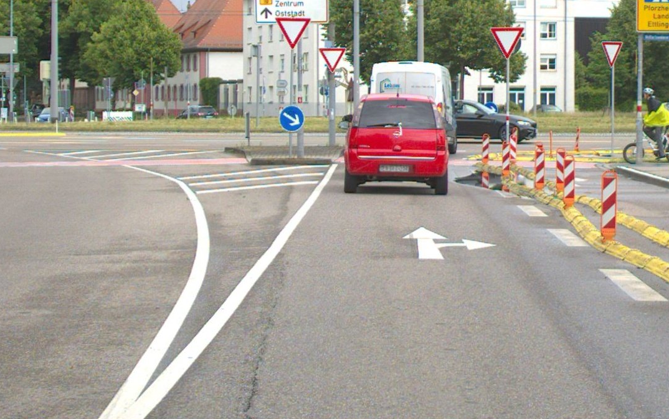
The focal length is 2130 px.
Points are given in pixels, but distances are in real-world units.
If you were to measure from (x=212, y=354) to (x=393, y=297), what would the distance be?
3587 mm

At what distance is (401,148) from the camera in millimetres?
33713

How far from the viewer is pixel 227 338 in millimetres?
13408

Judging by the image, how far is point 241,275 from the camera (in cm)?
1820

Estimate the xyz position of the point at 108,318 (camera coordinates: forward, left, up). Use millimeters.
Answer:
(14943, 1576, -748)

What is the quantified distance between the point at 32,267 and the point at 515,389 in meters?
8.98

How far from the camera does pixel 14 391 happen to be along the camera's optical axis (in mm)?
11253

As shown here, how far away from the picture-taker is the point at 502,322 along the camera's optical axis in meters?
14.4

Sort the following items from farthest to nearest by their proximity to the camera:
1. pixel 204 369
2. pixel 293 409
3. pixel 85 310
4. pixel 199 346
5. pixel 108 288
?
pixel 108 288 → pixel 85 310 → pixel 199 346 → pixel 204 369 → pixel 293 409

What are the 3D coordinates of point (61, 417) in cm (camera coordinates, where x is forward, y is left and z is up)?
(1031, 131, -99)

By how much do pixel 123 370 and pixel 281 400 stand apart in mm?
1555

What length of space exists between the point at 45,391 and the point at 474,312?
4.52m

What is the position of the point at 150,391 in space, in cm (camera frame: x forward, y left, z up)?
(1117, 96, -94)

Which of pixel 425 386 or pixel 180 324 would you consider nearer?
pixel 425 386

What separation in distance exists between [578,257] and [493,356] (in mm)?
8761

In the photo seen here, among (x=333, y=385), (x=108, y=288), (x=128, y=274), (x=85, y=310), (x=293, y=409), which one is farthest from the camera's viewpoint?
(x=128, y=274)

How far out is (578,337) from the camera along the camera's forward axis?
44.5ft

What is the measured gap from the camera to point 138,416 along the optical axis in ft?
33.7

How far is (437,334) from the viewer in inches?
539

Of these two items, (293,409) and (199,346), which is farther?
(199,346)

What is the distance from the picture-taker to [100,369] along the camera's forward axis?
12.1 metres

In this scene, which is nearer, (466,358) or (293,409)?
(293,409)

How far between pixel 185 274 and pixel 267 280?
1071 mm
